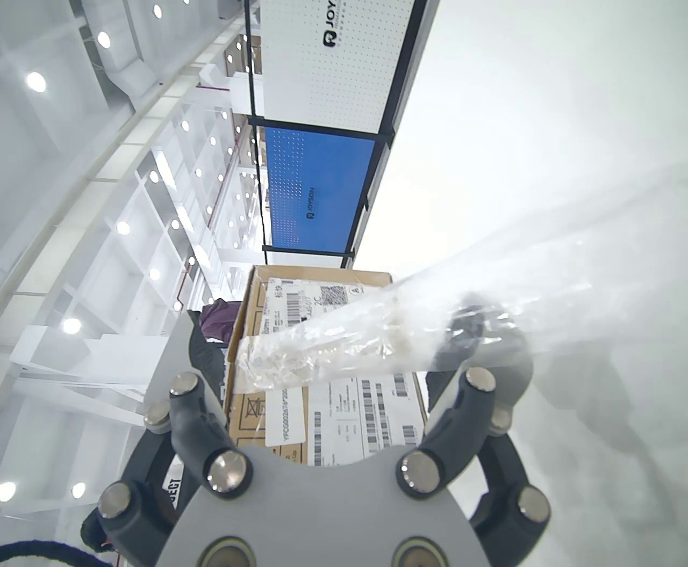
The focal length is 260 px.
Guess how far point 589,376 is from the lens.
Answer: I'd estimate 10.0 cm.
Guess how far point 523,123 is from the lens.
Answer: I'd estimate 13.6 cm.
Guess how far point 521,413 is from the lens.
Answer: I'd estimate 13.4 cm.
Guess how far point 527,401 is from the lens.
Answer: I'd estimate 13.0 cm.
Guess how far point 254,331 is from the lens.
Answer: I'd estimate 25.4 cm.
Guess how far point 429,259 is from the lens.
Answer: I'd estimate 24.6 cm.
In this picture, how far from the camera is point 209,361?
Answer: It's about 9.6 cm away.
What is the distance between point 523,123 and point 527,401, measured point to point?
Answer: 15.3 cm
